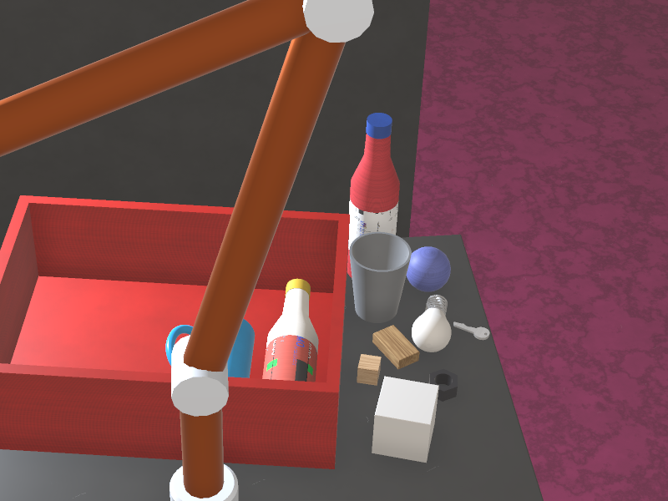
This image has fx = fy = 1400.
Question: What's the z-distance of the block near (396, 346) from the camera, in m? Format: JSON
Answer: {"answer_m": 1.7}

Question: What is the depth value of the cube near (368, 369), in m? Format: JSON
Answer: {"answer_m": 1.6}

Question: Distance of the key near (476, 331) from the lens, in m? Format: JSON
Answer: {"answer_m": 1.7}

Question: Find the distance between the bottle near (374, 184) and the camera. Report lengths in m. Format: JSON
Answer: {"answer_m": 1.7}

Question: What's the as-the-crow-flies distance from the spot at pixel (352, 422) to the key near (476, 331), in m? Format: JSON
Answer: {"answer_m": 0.2}

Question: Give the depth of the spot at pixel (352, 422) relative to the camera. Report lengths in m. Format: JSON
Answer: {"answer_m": 1.6}

